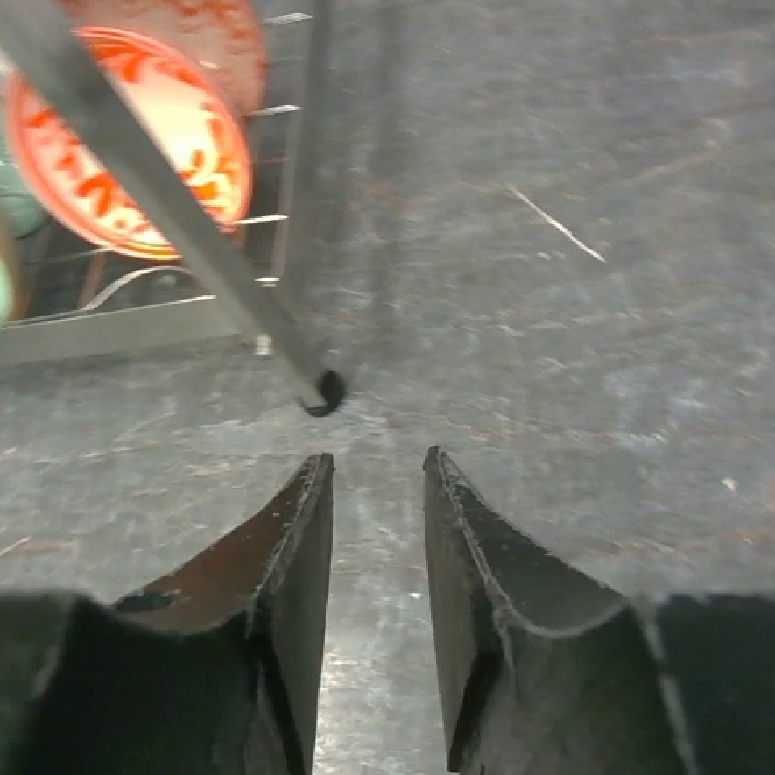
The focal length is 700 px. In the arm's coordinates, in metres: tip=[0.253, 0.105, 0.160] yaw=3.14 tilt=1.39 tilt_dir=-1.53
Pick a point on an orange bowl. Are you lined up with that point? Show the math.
Orange bowl: pixel (173, 97)
Spot straight below the gripper: (480, 607)
Error right in the image ≈ -0.124 m
Error up in the image ≈ 0.236 m
Image right, in the arm's axes = (cos(yaw), sin(yaw)) = (cos(3.14), sin(3.14)) = (-1.000, 0.002)
Image up, in the arm's axes = (-sin(yaw), cos(yaw)) = (-0.002, -1.000)
Move = error right × image right + error up × image up = -0.124 × (-1.000, 0.002) + 0.236 × (-0.002, -1.000) = (0.124, -0.236) m
New position = tip + move = (0.253, 0.105) + (0.124, -0.236) = (0.377, -0.131) m
Length of the move = √(0.124² + (-0.236)²) = 0.267 m
Lined up (within 0.02 m)? 0.267 ≥ 0.02, so no
